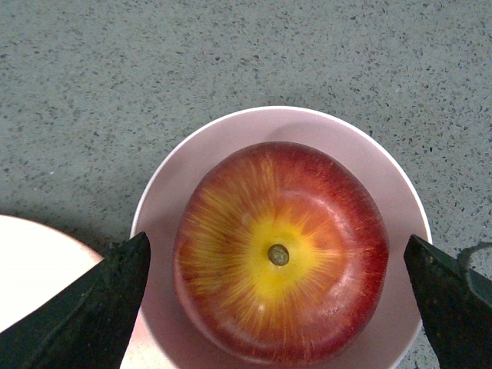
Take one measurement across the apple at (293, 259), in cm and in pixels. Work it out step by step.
Real span ≈ 6.5 cm
Edges: (180, 224), (381, 286)
Span in pixels = √((381 − 180)² + (286 − 224)²) = 210 px
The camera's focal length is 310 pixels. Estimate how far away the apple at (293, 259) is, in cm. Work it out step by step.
Distance = focal length × real span ÷ span in pixels = 310 × 6.5 ÷ 210 = 9.6 cm
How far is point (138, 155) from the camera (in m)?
0.176
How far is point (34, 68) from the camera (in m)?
0.192
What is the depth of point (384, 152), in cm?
12.3
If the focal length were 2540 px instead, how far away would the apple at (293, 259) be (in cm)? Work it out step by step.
Distance = focal length × real span ÷ span in pixels = 2540 × 6.5 ÷ 210 = 78.6 cm
